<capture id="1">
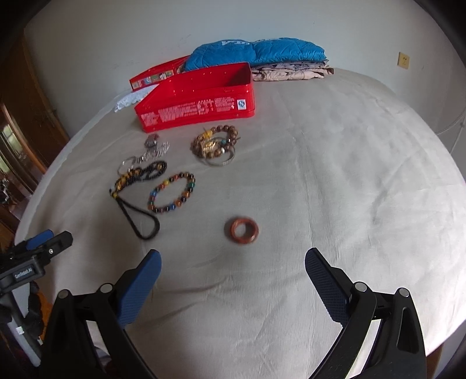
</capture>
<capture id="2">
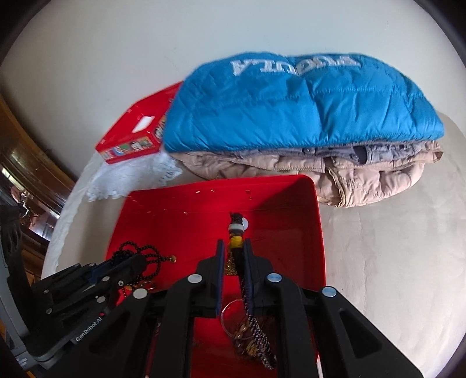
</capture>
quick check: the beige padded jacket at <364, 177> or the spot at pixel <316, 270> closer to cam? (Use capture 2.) the spot at pixel <316, 270>
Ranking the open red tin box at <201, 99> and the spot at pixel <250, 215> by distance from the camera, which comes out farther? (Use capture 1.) Farther: the open red tin box at <201, 99>
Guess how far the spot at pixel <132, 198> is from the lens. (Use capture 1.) 0.240 m or so.
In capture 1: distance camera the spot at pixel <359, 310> The camera is 0.046 m from the spot at pixel <359, 310>.
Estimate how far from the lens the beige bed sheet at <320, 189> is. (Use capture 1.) I'd estimate 0.200 m.
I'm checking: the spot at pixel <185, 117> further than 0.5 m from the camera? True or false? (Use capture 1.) false
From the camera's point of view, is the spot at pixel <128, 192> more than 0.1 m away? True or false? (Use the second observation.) true
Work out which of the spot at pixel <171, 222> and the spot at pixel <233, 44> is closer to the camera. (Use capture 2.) The spot at pixel <171, 222> is closer.
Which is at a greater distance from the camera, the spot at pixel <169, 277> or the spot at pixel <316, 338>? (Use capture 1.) The spot at pixel <169, 277> sits farther back.
